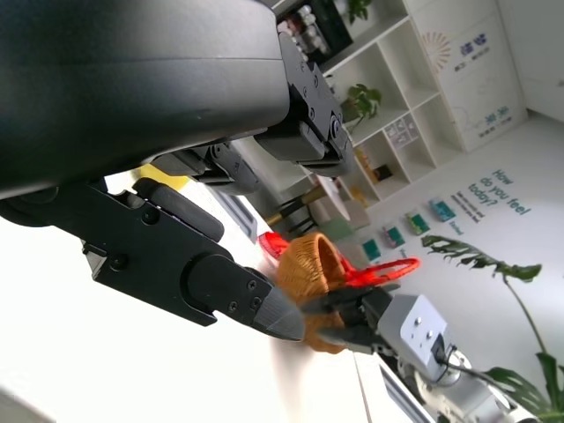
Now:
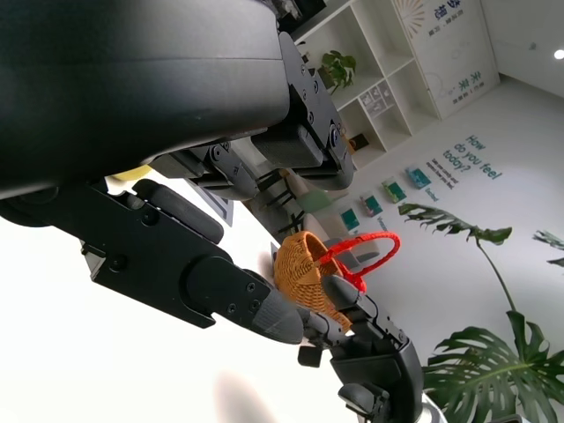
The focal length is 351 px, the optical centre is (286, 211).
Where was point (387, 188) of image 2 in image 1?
[410, 219]
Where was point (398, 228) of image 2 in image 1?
[421, 261]
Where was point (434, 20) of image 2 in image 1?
[460, 57]
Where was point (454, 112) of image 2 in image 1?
[480, 146]
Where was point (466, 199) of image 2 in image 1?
[493, 234]
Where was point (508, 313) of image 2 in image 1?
[537, 355]
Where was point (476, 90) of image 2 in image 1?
[503, 124]
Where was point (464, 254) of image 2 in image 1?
[491, 291]
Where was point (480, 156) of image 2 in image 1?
[508, 191]
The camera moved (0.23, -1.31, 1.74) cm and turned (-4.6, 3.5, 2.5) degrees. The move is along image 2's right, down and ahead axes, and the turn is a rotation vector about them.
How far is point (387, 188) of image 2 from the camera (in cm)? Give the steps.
In image 1: (410, 219)
Lens distortion: small
Without the rotation = (410, 219) rotated by (4.6, -3.5, -2.5) degrees = (386, 186)
Disparity in y = 186 - 188 = -2 px, too small to triangulate
Depth ≈ 363.5 cm
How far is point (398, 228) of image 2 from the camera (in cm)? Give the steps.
In image 1: (421, 261)
Lens distortion: small
Without the rotation = (421, 261) rotated by (4.6, -3.5, -2.5) degrees = (397, 226)
Disparity in y = 226 - 228 = -2 px, too small to triangulate
Depth ≈ 324.3 cm
